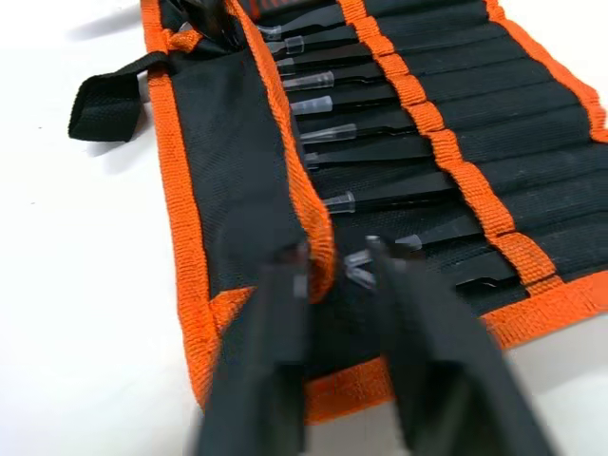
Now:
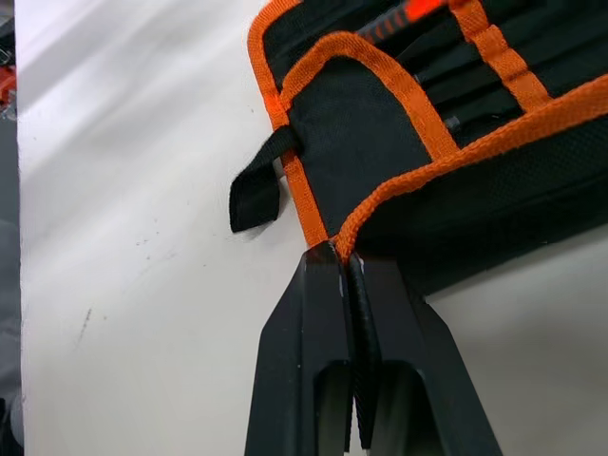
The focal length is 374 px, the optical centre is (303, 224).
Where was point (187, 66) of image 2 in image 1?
out of view
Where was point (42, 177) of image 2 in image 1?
out of view
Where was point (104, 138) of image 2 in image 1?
out of view
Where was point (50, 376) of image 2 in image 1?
out of view
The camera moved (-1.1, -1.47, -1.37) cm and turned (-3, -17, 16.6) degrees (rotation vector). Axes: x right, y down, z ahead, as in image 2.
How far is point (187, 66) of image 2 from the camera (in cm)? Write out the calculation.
Match in image 1: out of view, so can't triangulate
Estimated depth ≈ 22.2 cm
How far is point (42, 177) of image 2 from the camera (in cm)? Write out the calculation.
Match in image 1: out of view, so can't triangulate
Estimated depth ≈ 24.3 cm
